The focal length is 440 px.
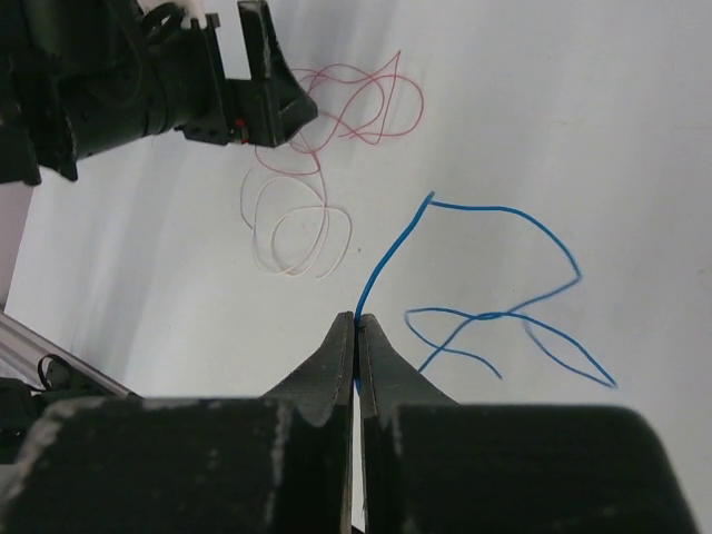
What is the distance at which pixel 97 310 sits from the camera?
0.585 m

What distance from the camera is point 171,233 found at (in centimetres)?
53.3

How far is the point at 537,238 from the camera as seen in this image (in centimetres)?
35.0

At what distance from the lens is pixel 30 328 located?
25.59 inches

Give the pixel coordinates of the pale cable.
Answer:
(298, 213)

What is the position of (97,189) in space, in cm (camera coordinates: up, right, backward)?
(11.3, -37.0, -60.5)

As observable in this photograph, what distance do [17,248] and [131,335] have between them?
319mm

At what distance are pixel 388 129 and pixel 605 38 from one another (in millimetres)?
189

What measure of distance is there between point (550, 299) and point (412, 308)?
11.5 cm

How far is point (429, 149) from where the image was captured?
0.396 meters

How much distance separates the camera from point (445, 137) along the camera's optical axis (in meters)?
0.391

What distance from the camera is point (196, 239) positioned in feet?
1.687

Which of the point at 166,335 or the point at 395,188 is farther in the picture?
the point at 166,335

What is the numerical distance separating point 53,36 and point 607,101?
0.369m

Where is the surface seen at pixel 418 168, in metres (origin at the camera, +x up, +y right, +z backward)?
(0.093, 0.053, -0.399)

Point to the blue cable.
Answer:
[486, 317]

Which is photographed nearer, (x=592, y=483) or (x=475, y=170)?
(x=592, y=483)

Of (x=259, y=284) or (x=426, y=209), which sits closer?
(x=426, y=209)

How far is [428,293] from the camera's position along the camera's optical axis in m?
0.387
